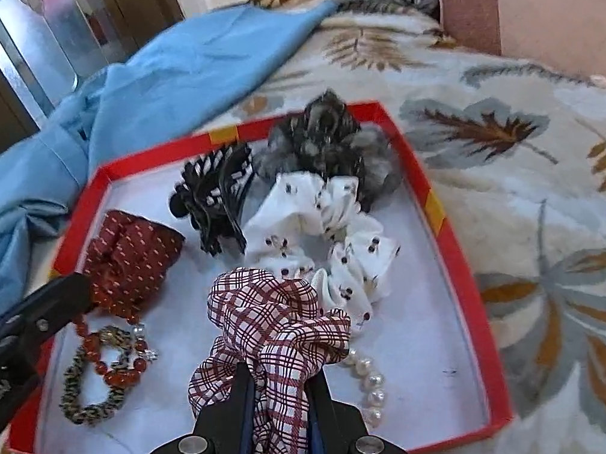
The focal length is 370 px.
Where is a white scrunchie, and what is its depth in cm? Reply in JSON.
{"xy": [303, 206], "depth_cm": 17.4}
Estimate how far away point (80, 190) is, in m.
0.316
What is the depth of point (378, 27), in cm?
43.5
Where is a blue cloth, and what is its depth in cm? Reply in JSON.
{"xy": [210, 60], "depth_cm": 48.3}
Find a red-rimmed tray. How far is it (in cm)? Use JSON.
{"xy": [427, 339], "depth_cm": 17.3}
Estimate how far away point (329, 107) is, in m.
0.233
